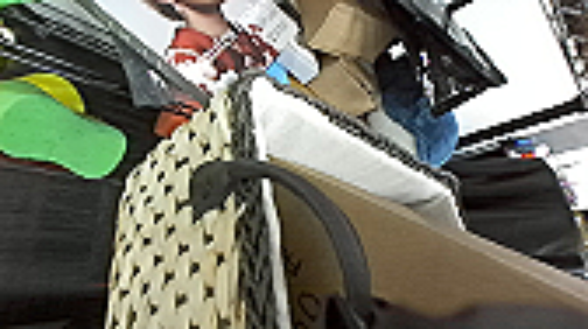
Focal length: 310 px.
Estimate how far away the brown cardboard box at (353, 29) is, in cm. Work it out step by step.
Actual size ≈ 15.3 cm
Endpoints: (302, 20), (392, 36)
Size in pixels = sqrt((392 - 302)^2 + (36 - 20)^2) = 91 px
Distance from the camera = focal length * actual size / size in pixels = 310 * 15.3 / 91 = 52.1 cm
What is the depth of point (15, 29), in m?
0.741
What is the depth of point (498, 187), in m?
1.330
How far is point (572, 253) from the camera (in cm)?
112.2
